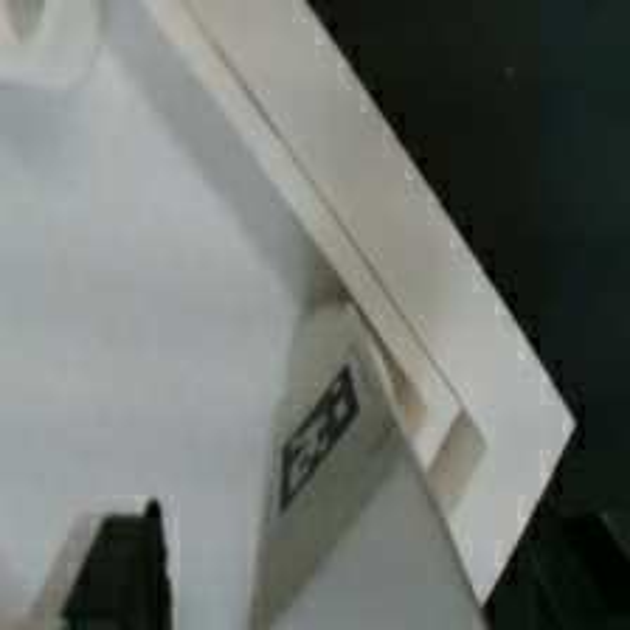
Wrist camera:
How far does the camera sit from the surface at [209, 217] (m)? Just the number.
0.146
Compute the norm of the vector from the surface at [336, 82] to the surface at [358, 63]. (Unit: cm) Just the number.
3.0
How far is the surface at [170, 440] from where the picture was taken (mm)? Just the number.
154
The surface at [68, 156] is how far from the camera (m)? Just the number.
0.141
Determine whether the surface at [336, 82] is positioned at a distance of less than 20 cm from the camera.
yes
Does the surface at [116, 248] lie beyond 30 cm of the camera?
no
